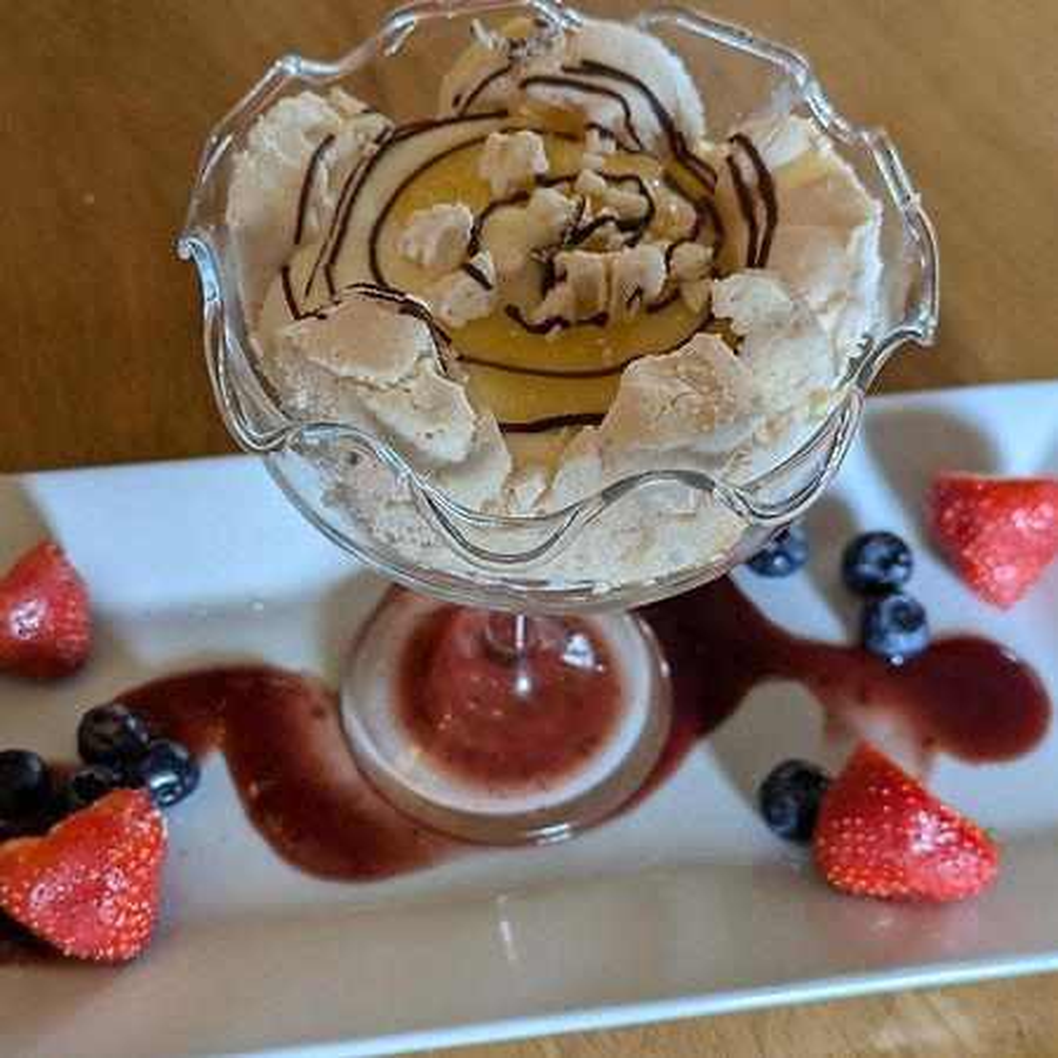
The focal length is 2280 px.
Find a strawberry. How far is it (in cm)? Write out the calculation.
Position in the image: (896, 838)
Edge pixels: (824, 800), (988, 882)
Size in the image = √((988 − 824)² + (882 − 800)²) = 183 px
Physical size ≈ 3.2 cm
Distance from the camera = focal length × physical size ÷ size in the image = 2280 × 3.2 ÷ 183 = 39.9 cm
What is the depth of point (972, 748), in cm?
43.1
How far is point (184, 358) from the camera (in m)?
0.485
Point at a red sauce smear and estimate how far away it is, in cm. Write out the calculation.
Position in the image: (708, 692)
Edge pixels: (158, 727), (1026, 671)
Size in the image = √((1026 − 158)² + (727 − 671)²) = 870 px
Physical size ≈ 16.6 cm
Distance from the camera = focal length × physical size ÷ size in the image = 2280 × 16.6 ÷ 870 = 43.5 cm
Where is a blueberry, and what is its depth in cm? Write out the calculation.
Position in the image: (793, 798)
Edge pixels: (784, 835), (802, 760)
Size in the image = √((802 − 784)² + (835 − 760)²) = 77 px
Physical size ≈ 1.4 cm
Distance from the camera = focal length × physical size ÷ size in the image = 2280 × 1.4 ÷ 77 = 41.5 cm
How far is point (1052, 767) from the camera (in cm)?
42.8
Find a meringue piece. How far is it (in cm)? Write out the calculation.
Position in the image: (574, 62)
Edge pixels: (452, 67), (699, 97)
Size in the image = √((699 − 452)² + (97 − 67)²) = 249 px
Physical size ≈ 4.4 cm
Distance from the camera = focal length × physical size ÷ size in the image = 2280 × 4.4 ÷ 249 = 40.3 cm
